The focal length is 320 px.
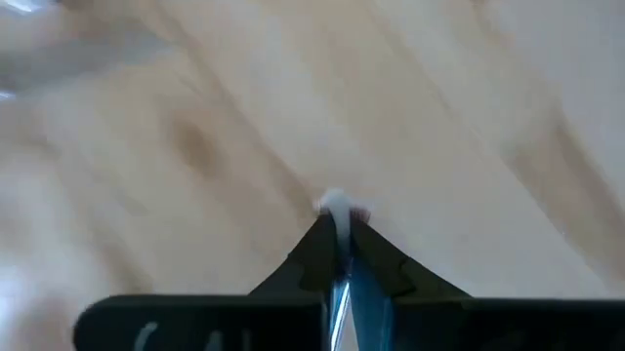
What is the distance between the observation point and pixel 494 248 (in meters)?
0.144

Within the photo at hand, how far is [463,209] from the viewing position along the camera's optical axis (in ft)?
0.485

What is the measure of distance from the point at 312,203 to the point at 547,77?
126 mm

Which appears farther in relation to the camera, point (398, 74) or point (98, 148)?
point (98, 148)

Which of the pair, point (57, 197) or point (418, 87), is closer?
point (418, 87)

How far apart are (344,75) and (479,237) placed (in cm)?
10.2

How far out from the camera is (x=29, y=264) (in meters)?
0.185

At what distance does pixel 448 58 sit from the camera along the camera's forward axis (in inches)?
6.09

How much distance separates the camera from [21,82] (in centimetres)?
19.7

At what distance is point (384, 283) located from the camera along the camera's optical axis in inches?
2.50

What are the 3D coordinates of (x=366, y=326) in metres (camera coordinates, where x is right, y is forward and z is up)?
(0.012, 0.075, -0.035)

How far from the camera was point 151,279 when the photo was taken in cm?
17.2

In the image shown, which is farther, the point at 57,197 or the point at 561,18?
the point at 57,197

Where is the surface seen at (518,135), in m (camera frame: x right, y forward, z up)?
(0.095, 0.146, 0.020)

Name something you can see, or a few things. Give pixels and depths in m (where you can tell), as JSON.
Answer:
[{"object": "shiny handle", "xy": [342, 293]}, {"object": "tuft", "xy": [334, 199], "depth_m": 0.159}]

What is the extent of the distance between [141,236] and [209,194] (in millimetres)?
47

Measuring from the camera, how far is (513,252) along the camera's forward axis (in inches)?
5.62

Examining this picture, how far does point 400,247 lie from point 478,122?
7.0 cm
